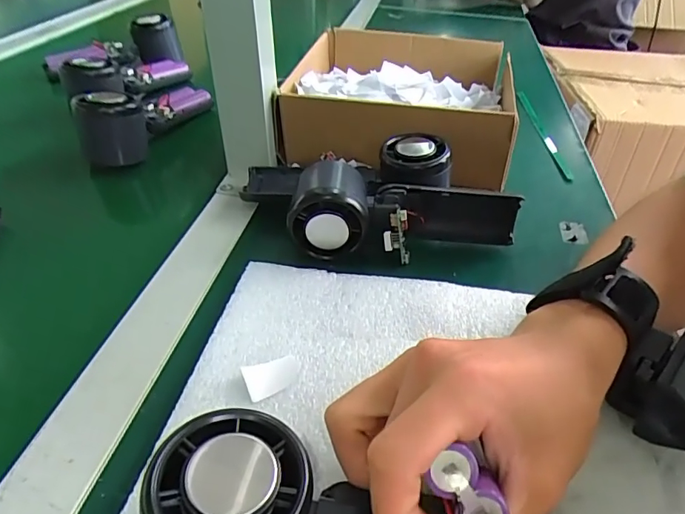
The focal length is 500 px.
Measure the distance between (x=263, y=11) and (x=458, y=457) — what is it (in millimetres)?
336

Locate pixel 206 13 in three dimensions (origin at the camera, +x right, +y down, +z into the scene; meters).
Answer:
(-0.098, -0.175, 0.366)

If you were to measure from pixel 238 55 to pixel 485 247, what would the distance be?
0.234 metres

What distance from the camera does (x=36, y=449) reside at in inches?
9.78

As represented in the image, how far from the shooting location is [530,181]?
46.9 cm

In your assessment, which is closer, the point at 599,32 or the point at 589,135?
the point at 589,135

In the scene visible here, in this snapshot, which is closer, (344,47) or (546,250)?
(546,250)

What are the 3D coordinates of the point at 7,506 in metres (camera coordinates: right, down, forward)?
(-0.146, 0.109, 0.228)

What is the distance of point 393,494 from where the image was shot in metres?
0.157

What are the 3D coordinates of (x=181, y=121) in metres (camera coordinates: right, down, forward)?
(-0.163, -0.137, 0.518)

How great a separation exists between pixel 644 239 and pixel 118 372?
321 millimetres

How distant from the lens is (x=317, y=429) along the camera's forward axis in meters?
0.245

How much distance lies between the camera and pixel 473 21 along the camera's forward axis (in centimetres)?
98.3

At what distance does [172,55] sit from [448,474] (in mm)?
678

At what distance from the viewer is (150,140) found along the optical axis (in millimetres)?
494

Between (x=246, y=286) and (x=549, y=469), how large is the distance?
20.9cm

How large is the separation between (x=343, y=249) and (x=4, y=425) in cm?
61.3

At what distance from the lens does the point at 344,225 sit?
33.3 centimetres

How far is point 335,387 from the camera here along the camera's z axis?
0.263 meters

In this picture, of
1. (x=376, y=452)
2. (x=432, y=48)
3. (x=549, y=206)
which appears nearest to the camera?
(x=376, y=452)

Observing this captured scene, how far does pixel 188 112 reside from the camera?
0.527m

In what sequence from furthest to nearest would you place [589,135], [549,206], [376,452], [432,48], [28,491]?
[589,135], [432,48], [549,206], [28,491], [376,452]

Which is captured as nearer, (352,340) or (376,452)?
(376,452)
